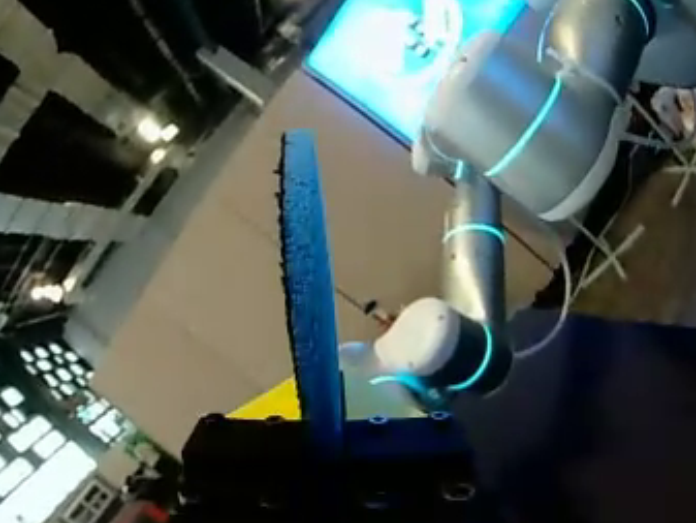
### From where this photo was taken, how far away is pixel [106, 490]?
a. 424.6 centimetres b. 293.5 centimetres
b

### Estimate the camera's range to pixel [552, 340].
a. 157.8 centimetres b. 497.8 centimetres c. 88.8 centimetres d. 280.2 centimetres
c

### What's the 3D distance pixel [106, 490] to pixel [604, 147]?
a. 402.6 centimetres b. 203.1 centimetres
a

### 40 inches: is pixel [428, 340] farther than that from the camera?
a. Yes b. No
b

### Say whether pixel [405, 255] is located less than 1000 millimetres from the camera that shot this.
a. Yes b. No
b

